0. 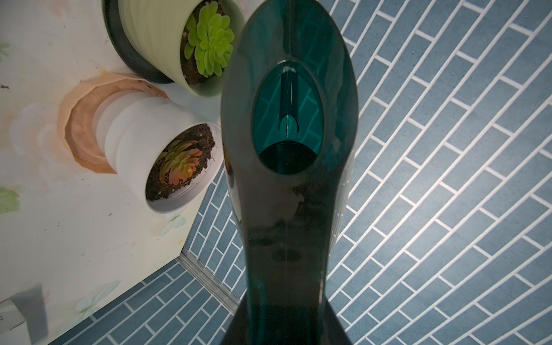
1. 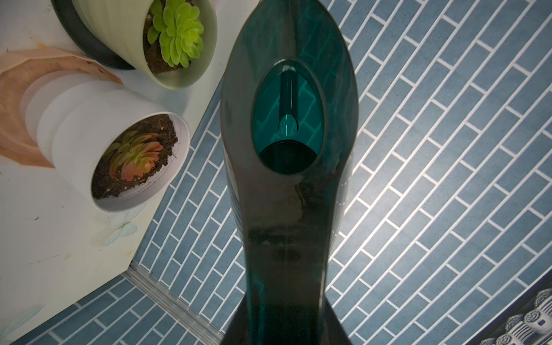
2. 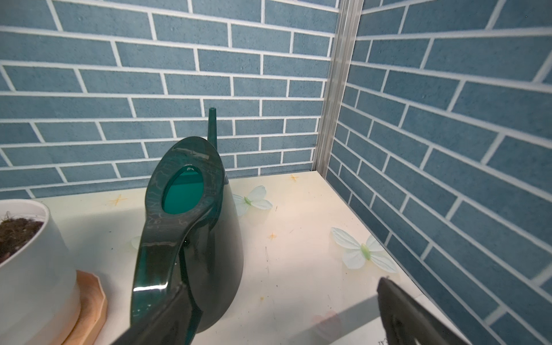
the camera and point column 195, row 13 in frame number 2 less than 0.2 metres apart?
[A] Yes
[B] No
[B] No
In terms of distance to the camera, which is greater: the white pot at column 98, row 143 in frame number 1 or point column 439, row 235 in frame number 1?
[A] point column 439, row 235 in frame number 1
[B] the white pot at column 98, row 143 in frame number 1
[A] point column 439, row 235 in frame number 1
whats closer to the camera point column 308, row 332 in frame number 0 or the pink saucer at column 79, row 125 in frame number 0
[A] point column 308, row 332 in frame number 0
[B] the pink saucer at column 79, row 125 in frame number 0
[A] point column 308, row 332 in frame number 0
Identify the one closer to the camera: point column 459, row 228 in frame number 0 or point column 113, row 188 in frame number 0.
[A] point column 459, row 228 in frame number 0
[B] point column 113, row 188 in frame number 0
[B] point column 113, row 188 in frame number 0
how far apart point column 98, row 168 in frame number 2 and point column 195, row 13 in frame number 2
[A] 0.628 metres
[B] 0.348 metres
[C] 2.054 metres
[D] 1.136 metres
[B] 0.348 metres
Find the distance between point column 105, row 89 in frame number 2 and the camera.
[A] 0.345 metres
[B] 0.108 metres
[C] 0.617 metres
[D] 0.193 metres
[A] 0.345 metres
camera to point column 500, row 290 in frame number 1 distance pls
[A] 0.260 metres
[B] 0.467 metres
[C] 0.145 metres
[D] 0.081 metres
[B] 0.467 metres
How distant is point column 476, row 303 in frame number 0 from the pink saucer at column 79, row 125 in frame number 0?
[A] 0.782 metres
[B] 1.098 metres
[A] 0.782 metres
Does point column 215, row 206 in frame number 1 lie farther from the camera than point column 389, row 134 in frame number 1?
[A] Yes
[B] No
[A] Yes
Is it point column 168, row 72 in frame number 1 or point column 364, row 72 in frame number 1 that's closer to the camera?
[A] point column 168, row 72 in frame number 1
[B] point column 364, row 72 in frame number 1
[A] point column 168, row 72 in frame number 1
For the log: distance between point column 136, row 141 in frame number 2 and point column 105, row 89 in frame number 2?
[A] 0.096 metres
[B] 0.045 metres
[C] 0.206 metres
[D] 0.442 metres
[A] 0.096 metres
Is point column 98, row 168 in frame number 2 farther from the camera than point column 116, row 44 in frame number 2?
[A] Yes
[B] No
[A] Yes
